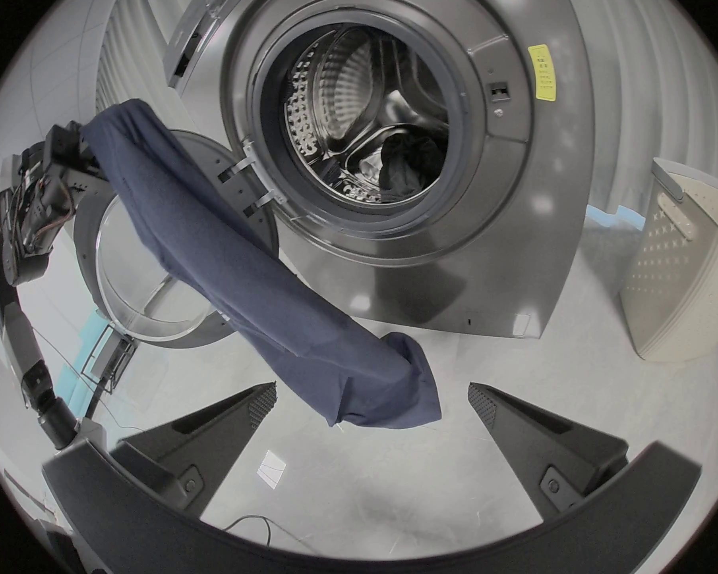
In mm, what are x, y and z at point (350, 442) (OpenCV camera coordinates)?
(-22, 345, 395)

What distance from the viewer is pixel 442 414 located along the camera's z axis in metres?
0.36

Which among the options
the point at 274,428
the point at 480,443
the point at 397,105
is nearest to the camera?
the point at 480,443

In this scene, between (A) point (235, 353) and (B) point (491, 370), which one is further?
(A) point (235, 353)

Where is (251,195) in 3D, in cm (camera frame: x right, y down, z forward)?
(-19.4, -16.2, 32.6)

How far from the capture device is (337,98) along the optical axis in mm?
420

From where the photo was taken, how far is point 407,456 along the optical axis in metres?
0.33

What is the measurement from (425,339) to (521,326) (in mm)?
228

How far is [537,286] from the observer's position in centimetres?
25.9

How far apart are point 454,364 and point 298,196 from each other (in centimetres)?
47.8

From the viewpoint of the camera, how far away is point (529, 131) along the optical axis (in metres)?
0.13

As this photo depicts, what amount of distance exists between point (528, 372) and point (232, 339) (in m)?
1.05

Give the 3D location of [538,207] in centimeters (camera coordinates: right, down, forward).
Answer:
(20.9, -9.2, 18.1)

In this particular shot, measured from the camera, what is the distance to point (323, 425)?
1.461 feet

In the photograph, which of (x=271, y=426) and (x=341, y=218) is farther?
(x=271, y=426)

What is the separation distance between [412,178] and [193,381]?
1161 millimetres

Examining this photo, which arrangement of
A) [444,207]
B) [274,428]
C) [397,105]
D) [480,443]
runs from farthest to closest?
[274,428], [397,105], [480,443], [444,207]

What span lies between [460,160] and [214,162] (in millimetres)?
374

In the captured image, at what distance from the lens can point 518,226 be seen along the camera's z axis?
211mm

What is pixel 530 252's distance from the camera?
22.7cm

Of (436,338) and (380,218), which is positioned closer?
(380,218)

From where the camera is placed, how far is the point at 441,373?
0.42 meters

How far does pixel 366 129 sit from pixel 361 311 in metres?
0.49
